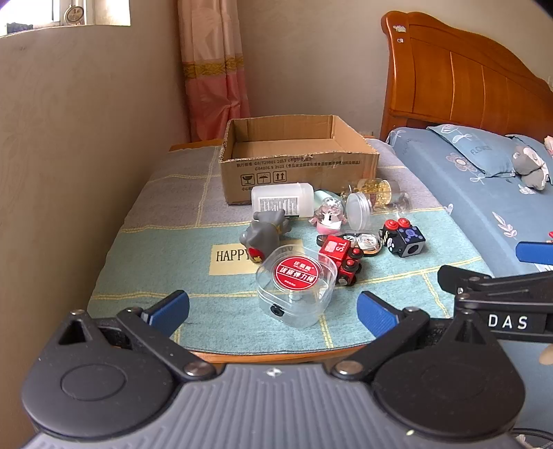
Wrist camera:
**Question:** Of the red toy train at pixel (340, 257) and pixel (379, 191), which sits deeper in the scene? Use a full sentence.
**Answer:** Of the red toy train at pixel (340, 257) and pixel (379, 191), the one with the larger depth is pixel (379, 191).

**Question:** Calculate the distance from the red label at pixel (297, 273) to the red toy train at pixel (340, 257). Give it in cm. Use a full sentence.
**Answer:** Measured in 3D, the distance from the red label at pixel (297, 273) to the red toy train at pixel (340, 257) is 6.1 centimetres.

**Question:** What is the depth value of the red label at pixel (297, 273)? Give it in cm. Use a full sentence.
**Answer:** The depth of the red label at pixel (297, 273) is 25.0 centimetres.

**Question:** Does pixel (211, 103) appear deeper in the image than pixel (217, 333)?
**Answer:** yes

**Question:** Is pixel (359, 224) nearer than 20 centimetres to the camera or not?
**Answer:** no

